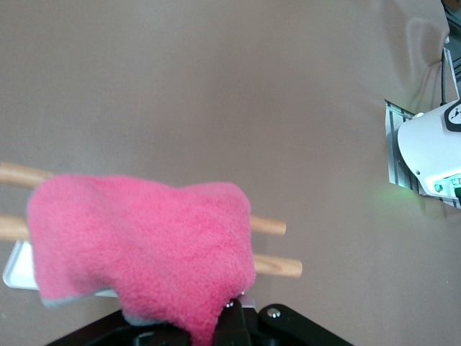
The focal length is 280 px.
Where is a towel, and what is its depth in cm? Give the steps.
Pixel: (143, 238)
Opposite edges: (33, 253), (254, 266)
Span in the image = √((254 - 33)² + (266 - 253)²) = 221 px
Physical span ≈ 10.8 cm
Distance from the camera = focal length · physical span / span in the image = 280 · 10.8 / 221 = 13.7 cm
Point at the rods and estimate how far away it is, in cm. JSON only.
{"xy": [278, 267], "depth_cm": 22.2}
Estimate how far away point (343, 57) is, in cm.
58.0
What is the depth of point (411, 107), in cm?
61.3
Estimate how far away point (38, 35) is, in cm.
35.3
